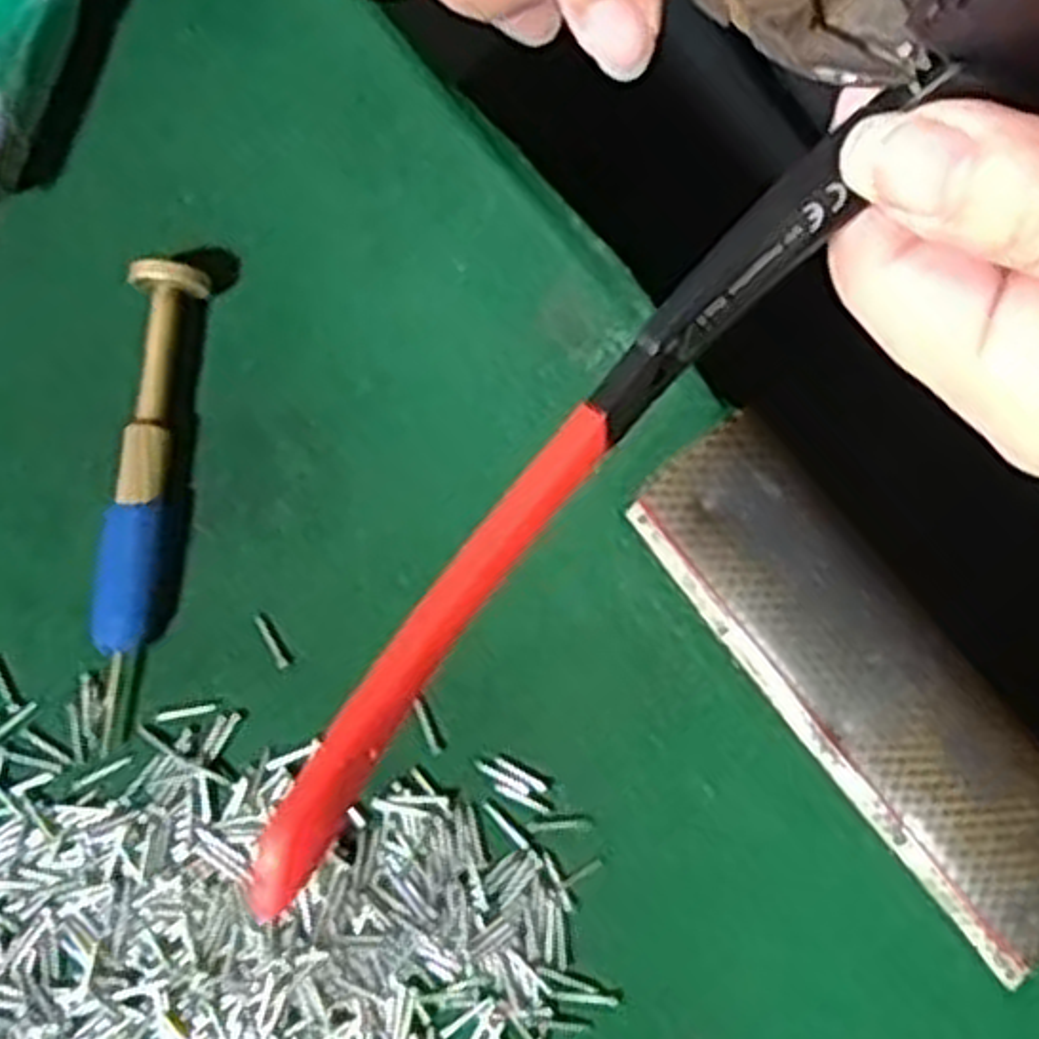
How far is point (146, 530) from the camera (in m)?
0.257
